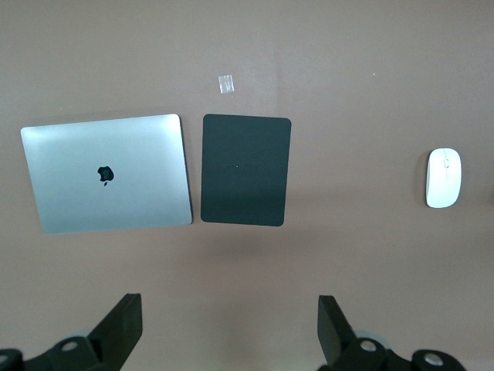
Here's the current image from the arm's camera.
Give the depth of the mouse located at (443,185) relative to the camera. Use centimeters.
54.8 centimeters
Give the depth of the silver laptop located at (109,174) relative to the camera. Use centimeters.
57.0 centimeters
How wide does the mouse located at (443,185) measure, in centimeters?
6.2 centimeters
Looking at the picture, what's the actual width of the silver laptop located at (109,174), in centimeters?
21.1 centimeters
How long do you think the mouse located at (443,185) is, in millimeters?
111 millimeters
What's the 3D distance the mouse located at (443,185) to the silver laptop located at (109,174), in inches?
24.7 inches
